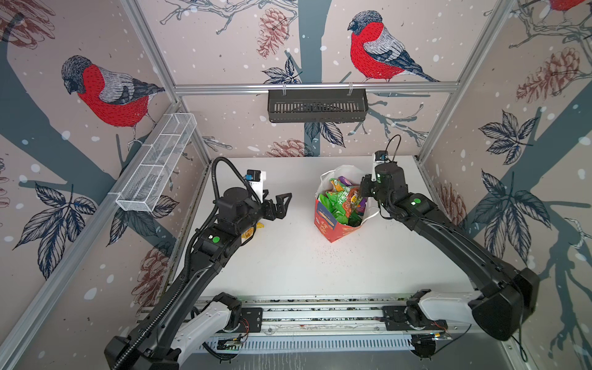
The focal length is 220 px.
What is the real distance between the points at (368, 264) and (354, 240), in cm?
10.3
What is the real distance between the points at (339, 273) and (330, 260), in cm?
5.6
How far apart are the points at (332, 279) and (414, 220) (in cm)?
45.3
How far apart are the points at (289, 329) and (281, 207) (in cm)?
42.6
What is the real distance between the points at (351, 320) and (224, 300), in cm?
42.5
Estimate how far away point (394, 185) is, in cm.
55.7
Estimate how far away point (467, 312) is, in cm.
48.6
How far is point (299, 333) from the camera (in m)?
0.721
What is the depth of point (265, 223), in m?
0.981
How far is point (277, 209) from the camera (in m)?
0.633
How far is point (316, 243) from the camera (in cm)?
92.9
